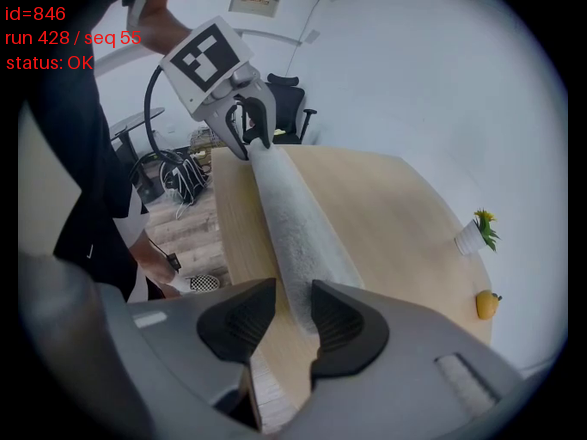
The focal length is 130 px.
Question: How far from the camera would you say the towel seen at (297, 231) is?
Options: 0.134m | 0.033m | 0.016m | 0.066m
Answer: 0.134m

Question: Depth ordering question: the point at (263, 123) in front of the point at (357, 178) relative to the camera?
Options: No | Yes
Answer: Yes

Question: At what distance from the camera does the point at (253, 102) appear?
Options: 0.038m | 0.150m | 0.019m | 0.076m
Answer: 0.150m

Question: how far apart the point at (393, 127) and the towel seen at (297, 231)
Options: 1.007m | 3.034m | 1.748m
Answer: 1.007m

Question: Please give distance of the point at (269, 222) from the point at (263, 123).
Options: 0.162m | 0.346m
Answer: 0.162m

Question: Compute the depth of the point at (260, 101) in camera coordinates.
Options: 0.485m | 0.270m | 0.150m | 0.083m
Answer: 0.150m

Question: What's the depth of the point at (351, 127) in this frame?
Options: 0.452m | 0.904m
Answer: 0.904m

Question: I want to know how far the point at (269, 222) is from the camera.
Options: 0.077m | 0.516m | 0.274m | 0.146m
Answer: 0.146m

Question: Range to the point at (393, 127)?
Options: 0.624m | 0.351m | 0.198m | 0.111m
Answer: 0.624m

